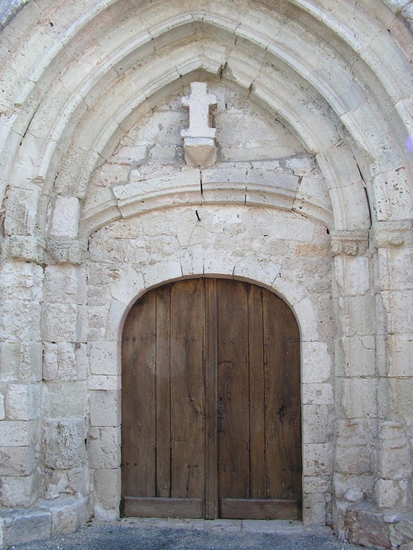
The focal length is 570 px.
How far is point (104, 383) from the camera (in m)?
5.281
